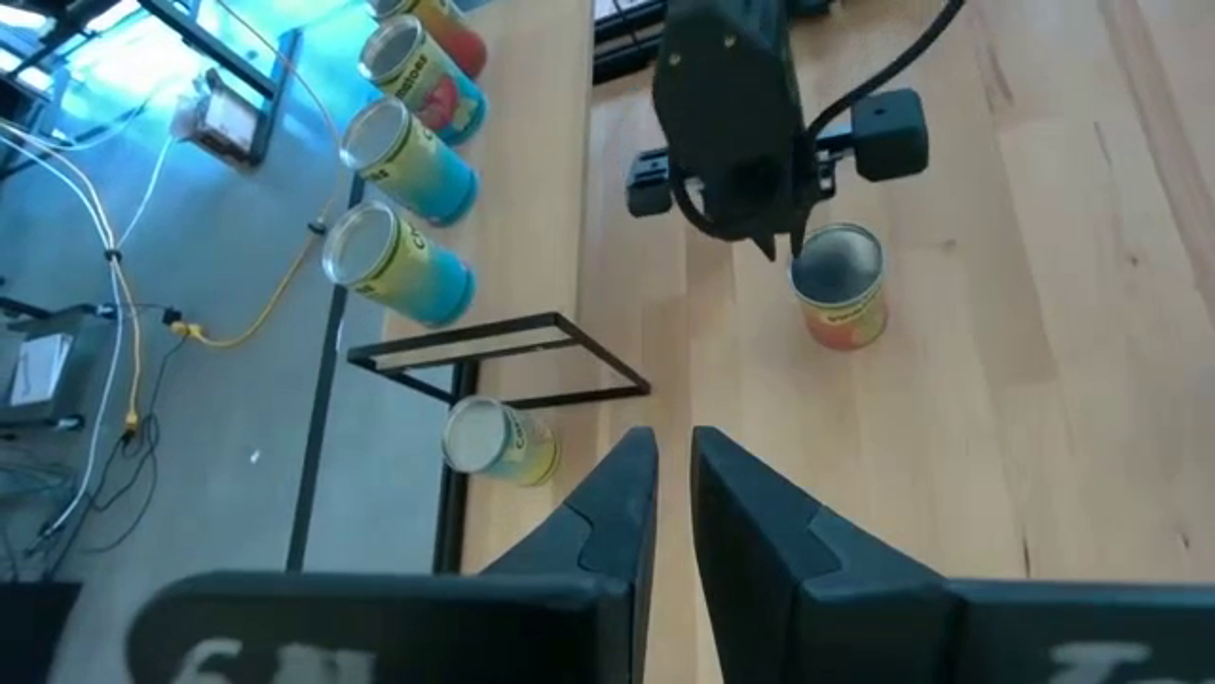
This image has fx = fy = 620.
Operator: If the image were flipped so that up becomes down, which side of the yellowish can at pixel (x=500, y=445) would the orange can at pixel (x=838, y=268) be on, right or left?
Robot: Right.
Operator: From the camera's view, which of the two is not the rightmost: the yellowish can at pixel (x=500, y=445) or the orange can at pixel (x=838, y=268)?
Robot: The yellowish can.
